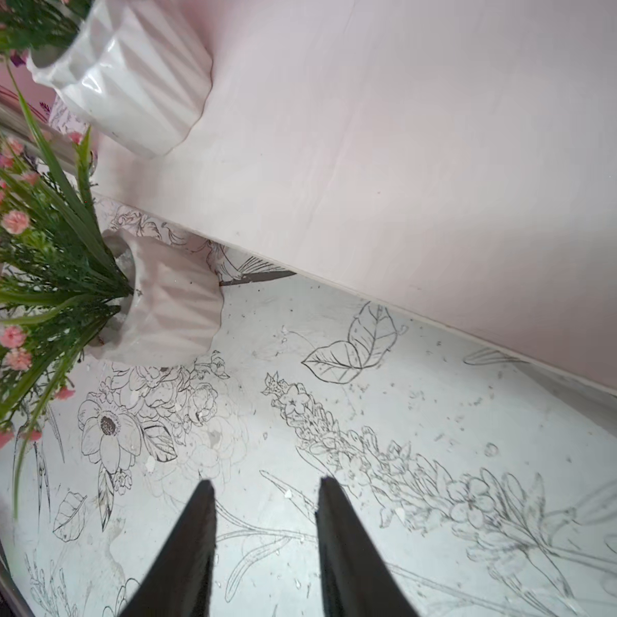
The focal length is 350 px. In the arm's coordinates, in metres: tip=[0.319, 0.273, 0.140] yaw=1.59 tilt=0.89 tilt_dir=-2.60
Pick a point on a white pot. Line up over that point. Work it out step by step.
White pot: at (131, 75)
Where the gripper would land: (382, 452)
Gap right in the picture ≈ -0.101 m
Gap up in the picture ≈ 0.199 m
Picture right, in the arm's axes = (cos(yaw), sin(yaw)) = (cos(1.59), sin(1.59)) = (-0.019, 1.000)
Picture up, in the arm's axes = (-sin(yaw), cos(yaw)) = (-1.000, -0.019)
Move = gap right × picture right + gap up × picture up = -0.101 × (-0.019, 1.000) + 0.199 × (-1.000, -0.019) = (-0.197, -0.105) m
Target = tip + move = (0.319, 0.273) + (-0.197, -0.105) = (0.122, 0.168) m
Length of the move = √((-0.197)² + (-0.105)²) = 0.223 m
Already lined up (within 0.02 m)? 0.223 ≥ 0.02, so no
